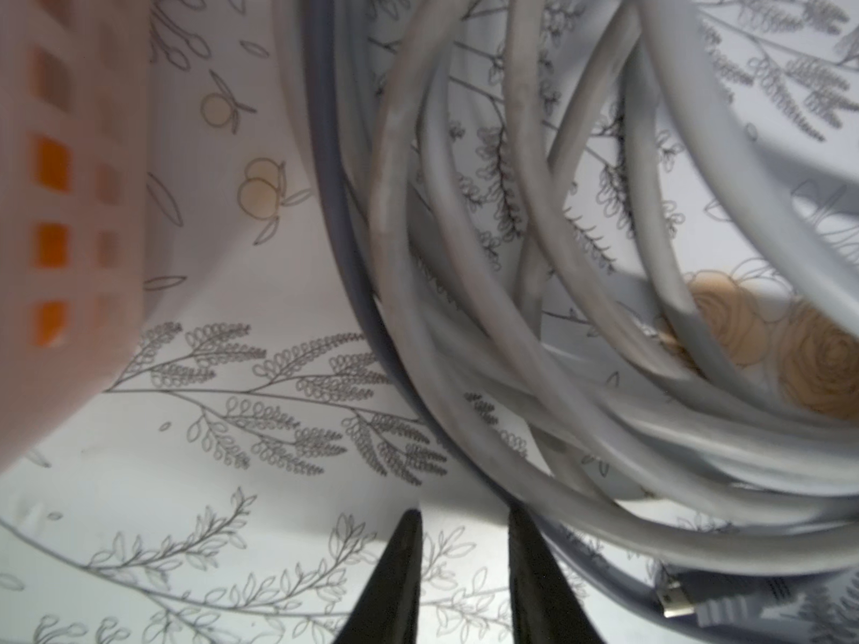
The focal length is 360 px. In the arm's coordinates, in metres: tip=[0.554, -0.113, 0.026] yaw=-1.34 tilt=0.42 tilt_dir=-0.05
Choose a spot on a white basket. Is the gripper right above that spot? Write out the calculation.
White basket: pixel (42, 63)
Where the gripper would land: (459, 518)
Offset right in the image ≈ -0.069 m
Offset up in the image ≈ 0.090 m
Image right, in the arm's axes = (cos(yaw), sin(yaw)) = (cos(-1.34), sin(-1.34)) = (0.229, -0.973)
Image up, in the arm's axes = (-sin(yaw), cos(yaw)) = (0.973, 0.229)
Move = offset right × image right + offset up × image up = -0.069 × (0.229, -0.973) + 0.090 × (0.973, 0.229) = (0.072, 0.088) m
Goal = tip + move = (0.554, -0.113) + (0.072, 0.088) = (0.626, -0.025) m
Length of the move = √(0.072² + 0.088²) = 0.114 m
Lined up (within 0.02 m)? 0.114 ≥ 0.02, so no
